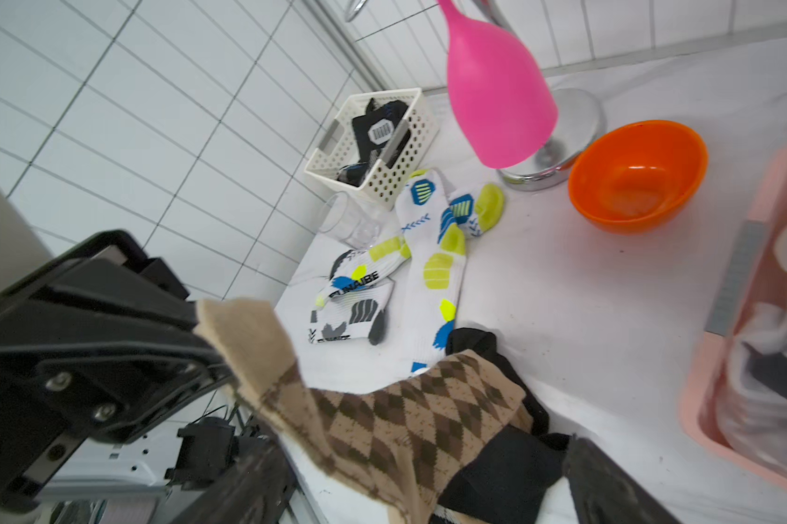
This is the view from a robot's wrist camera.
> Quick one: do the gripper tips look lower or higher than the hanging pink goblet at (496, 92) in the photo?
lower
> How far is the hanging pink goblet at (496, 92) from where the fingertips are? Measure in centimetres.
25.7 cm
